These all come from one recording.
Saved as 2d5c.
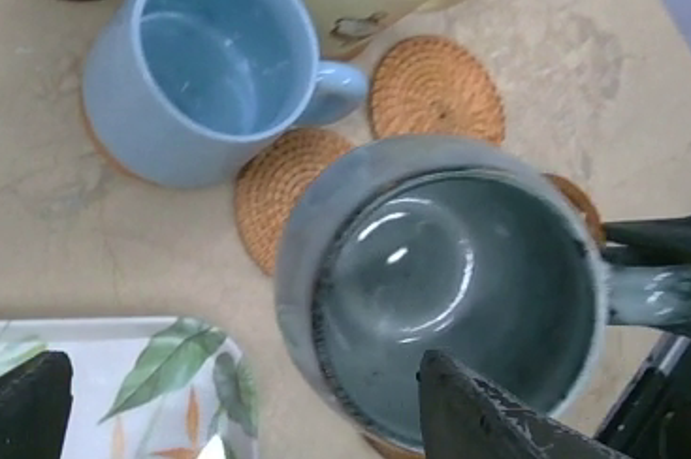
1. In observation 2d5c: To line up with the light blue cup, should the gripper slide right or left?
left
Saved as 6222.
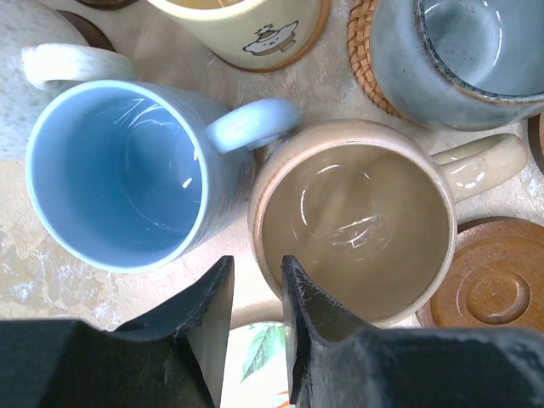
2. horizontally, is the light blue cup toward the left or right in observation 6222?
left
